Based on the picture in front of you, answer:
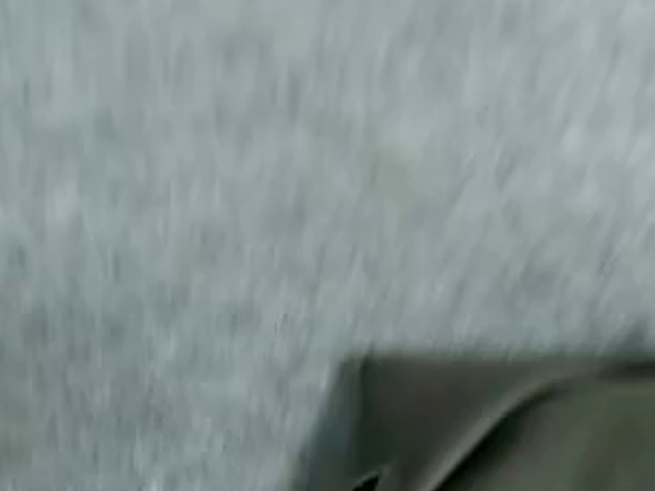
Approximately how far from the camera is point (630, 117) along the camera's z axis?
304 millimetres

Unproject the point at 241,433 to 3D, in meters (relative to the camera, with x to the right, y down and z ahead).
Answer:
(-0.024, 0.052, 0.271)

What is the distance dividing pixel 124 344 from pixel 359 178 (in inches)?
3.26

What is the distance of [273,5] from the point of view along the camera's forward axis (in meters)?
0.307

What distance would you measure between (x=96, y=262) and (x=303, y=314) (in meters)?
0.060

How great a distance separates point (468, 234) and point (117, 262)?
10.1 cm

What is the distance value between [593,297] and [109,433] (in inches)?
5.67

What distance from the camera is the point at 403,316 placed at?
0.282m

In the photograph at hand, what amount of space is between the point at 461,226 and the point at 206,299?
78 millimetres

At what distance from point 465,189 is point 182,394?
0.336 ft

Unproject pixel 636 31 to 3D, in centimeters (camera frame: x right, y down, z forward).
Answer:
(9.9, -6.8, 31.2)

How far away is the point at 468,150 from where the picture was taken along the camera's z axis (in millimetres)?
298

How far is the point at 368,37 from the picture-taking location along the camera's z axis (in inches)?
12.05

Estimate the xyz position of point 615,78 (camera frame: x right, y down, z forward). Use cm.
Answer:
(9.1, -5.3, 30.8)

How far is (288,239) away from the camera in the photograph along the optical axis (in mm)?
288

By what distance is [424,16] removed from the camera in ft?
1.014

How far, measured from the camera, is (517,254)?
0.289m

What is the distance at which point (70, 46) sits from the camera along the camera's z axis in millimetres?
302
